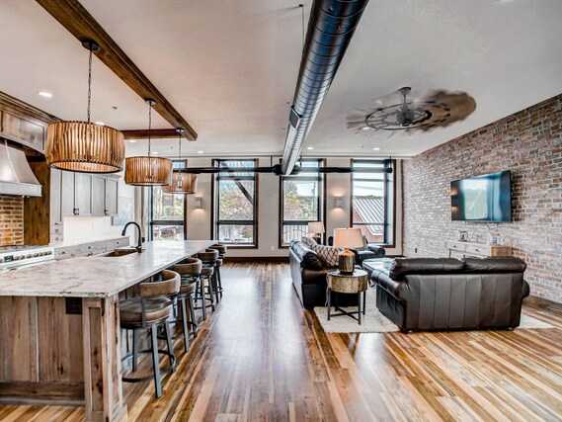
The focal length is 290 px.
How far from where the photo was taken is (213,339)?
3.24 m

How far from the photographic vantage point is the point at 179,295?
272cm

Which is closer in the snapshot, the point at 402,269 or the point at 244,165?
the point at 402,269

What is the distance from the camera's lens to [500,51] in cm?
295

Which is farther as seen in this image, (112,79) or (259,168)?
(259,168)

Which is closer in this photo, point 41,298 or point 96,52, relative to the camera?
point 41,298

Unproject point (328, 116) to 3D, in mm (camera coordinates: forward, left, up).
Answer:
(4678, -745, 1505)

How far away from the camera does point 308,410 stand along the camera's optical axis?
2.08 metres

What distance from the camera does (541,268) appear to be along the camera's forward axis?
4480mm

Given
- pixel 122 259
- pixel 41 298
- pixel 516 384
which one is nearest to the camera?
pixel 41 298

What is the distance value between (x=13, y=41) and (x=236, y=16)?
201 cm

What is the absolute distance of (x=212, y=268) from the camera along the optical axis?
13.1 ft

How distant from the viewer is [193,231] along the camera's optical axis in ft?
28.3

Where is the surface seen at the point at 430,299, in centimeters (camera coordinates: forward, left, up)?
(349, -173, -104)

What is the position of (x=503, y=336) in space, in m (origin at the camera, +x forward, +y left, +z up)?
(3.47, -2.55, -1.44)

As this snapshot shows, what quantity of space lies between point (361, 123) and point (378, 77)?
164cm

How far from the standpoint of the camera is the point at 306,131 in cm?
414

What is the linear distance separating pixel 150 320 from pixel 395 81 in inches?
140

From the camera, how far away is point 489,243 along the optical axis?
5443mm

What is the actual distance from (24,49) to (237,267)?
604 cm

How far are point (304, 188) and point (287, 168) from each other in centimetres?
195

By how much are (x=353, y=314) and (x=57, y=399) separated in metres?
3.27

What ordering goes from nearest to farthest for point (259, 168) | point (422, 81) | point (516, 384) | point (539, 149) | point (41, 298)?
1. point (41, 298)
2. point (516, 384)
3. point (422, 81)
4. point (539, 149)
5. point (259, 168)
